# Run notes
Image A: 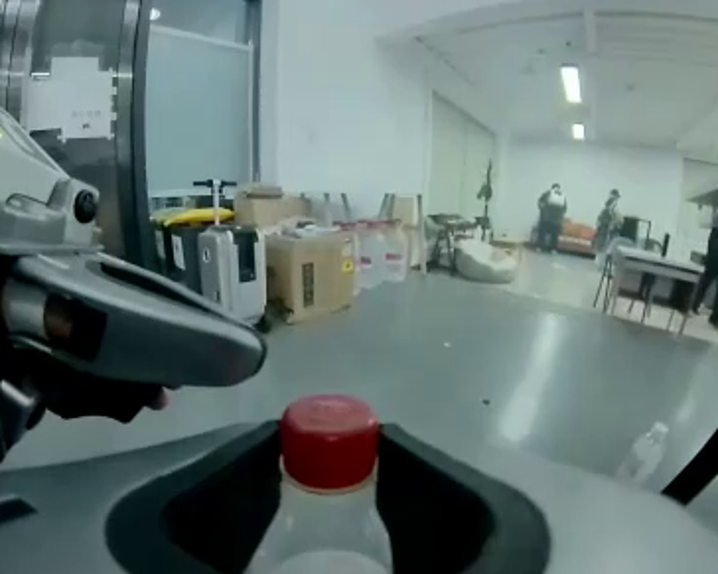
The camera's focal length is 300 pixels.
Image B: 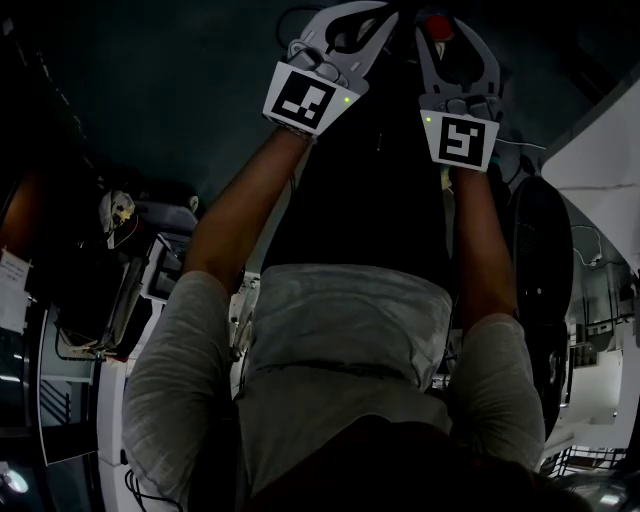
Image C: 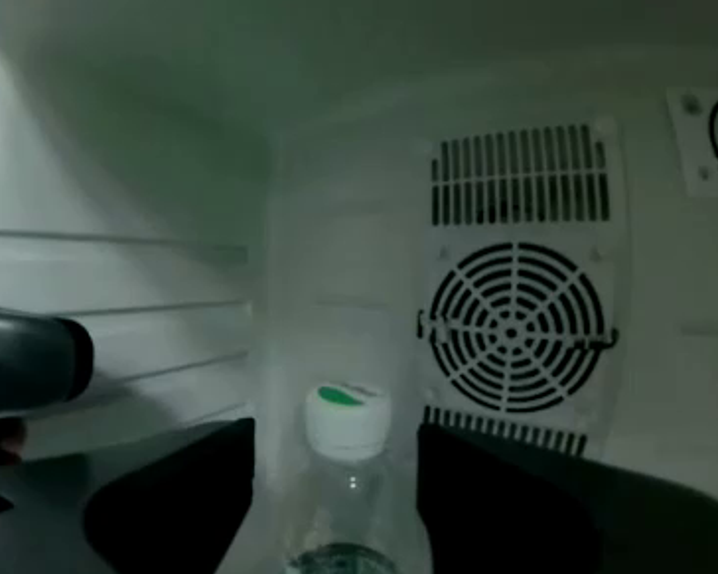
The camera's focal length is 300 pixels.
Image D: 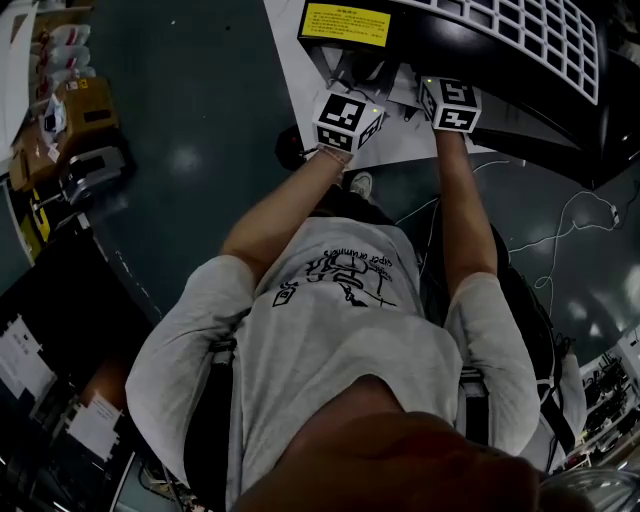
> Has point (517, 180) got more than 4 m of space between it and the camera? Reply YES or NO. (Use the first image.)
YES
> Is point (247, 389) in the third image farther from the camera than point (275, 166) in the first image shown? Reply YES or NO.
NO
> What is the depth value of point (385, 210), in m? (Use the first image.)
~2.66 m
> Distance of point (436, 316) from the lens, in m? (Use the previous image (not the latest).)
~0.15 m
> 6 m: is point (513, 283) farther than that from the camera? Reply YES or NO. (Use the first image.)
NO
